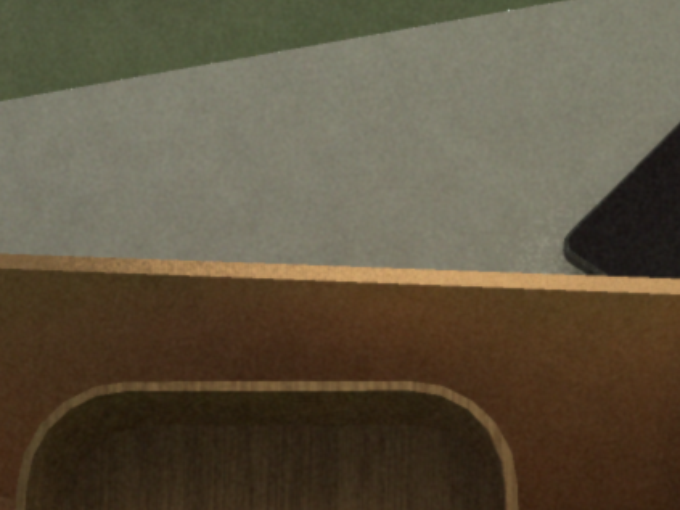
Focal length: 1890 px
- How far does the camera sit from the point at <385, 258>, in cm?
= 86.5
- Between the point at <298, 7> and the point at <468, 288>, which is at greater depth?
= point at <298, 7>
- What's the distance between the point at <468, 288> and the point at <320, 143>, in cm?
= 27.5
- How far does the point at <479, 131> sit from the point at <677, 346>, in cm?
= 26.5
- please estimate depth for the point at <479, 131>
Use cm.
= 90.6
